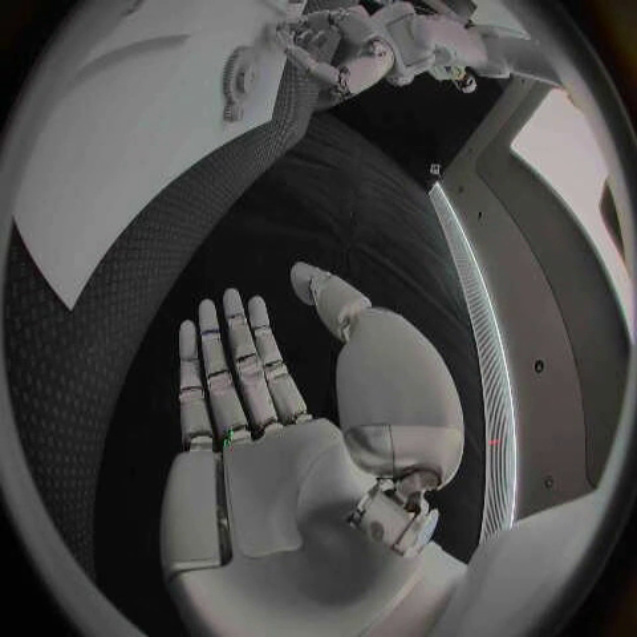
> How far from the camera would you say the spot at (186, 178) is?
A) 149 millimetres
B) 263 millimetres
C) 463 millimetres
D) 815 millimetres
A
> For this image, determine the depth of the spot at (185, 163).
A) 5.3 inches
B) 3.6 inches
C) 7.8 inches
A
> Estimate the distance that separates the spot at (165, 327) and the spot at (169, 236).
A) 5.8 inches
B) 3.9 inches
B
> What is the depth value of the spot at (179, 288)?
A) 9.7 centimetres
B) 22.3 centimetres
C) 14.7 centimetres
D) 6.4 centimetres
B
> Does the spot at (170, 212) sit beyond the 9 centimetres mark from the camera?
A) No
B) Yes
B
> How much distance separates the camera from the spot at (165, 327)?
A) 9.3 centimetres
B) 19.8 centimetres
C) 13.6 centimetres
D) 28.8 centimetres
B
